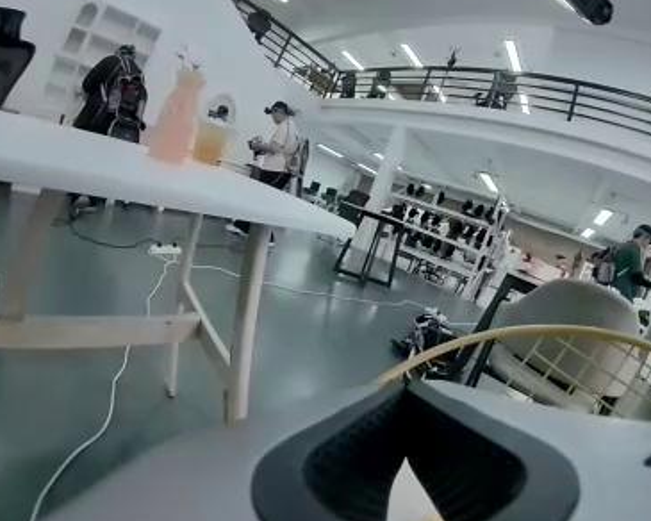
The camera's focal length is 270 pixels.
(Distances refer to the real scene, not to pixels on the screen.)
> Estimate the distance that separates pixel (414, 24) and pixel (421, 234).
Approx. 4.43 m.
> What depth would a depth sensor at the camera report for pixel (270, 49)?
Approx. 4.70 m.
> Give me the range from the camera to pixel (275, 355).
Approx. 1.32 m.
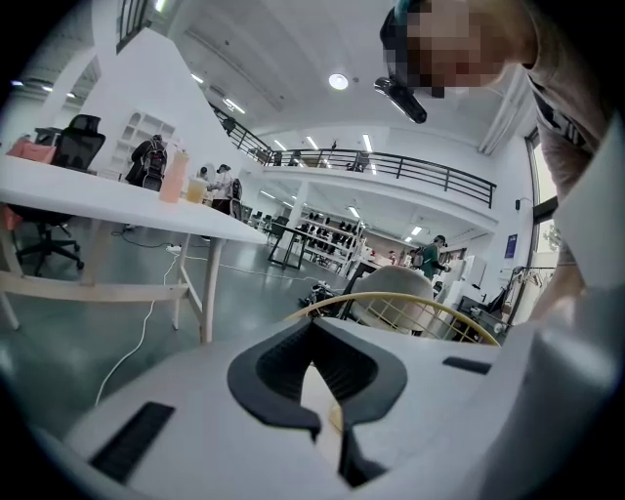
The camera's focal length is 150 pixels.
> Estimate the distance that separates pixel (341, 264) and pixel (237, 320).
Approx. 3.85 m.
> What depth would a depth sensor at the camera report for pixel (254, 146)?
Approx. 5.10 m.
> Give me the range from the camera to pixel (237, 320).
Approx. 1.01 m.
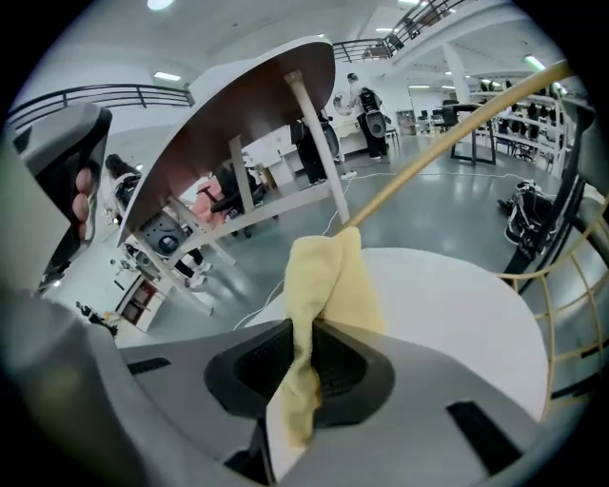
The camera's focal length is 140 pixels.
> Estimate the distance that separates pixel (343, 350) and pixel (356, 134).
Approx. 3.89 m.
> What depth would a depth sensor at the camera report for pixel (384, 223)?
Approx. 0.95 m.
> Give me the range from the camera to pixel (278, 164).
Approx. 2.85 m.
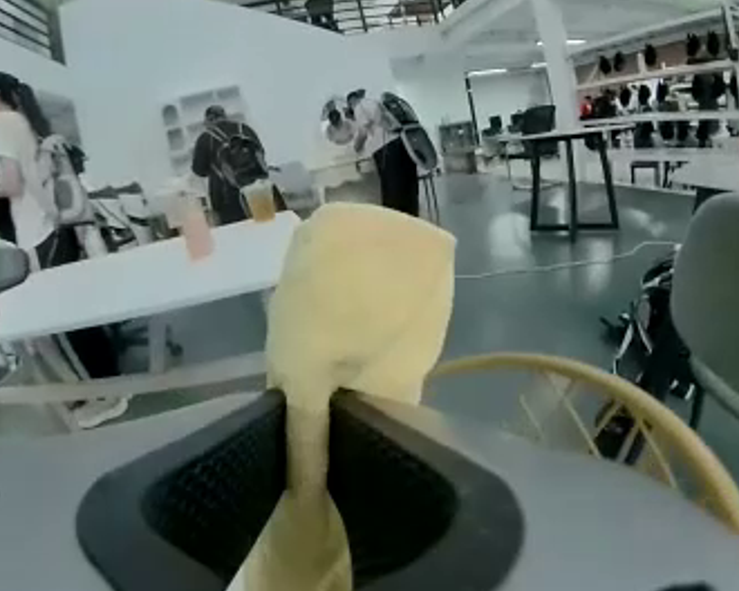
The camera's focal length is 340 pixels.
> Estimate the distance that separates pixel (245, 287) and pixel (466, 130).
Approx. 6.50 m.
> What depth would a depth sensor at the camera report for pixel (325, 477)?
Approx. 0.11 m.
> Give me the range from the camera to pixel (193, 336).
Approx. 1.96 m.
